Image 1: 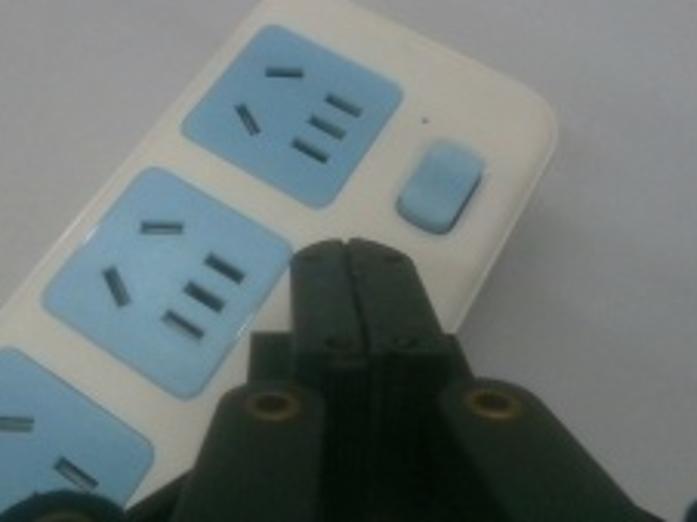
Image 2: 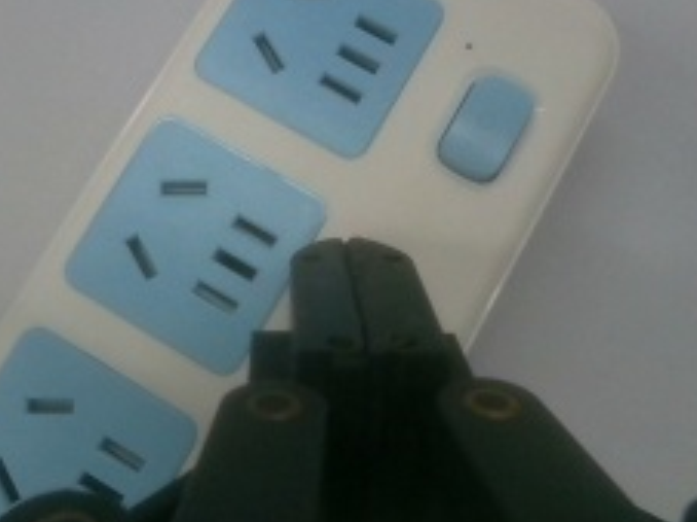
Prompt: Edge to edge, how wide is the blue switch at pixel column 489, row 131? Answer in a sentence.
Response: To fit around the blue switch at pixel column 489, row 131, the fingers should spread 0.4 in.

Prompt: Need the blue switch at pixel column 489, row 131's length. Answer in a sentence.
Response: Measured end to end, the blue switch at pixel column 489, row 131 is approximately 0.7 in.

